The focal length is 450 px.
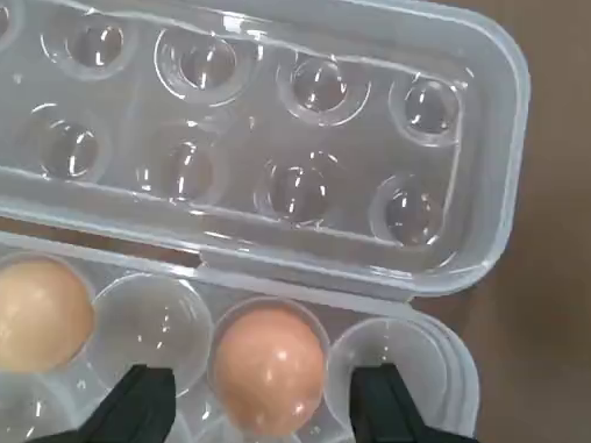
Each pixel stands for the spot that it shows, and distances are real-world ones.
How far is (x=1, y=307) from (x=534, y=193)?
21.7 centimetres

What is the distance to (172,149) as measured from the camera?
0.18m

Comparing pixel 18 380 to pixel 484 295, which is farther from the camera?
pixel 484 295

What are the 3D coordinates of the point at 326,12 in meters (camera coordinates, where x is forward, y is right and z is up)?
(0.180, 0.012, 0.083)

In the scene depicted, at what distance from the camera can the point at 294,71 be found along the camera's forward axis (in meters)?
0.19

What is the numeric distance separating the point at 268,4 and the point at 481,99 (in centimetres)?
9.4

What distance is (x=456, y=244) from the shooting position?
0.18 meters

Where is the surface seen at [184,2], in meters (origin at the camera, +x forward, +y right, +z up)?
(0.184, -0.045, 0.089)

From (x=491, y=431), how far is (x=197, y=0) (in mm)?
226

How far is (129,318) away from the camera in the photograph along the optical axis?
17.8 centimetres

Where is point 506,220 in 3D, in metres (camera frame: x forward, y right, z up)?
(0.164, 0.077, 0.000)

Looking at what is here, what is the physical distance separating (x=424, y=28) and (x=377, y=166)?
5.7 cm

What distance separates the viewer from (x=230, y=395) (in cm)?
15.9

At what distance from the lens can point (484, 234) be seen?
169 mm

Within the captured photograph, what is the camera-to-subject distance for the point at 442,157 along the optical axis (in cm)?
18.5

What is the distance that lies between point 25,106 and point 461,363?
0.20m

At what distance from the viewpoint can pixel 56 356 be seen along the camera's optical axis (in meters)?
0.16

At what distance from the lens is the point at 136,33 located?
184mm

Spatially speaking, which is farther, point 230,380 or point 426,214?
point 426,214

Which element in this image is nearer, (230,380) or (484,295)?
(230,380)
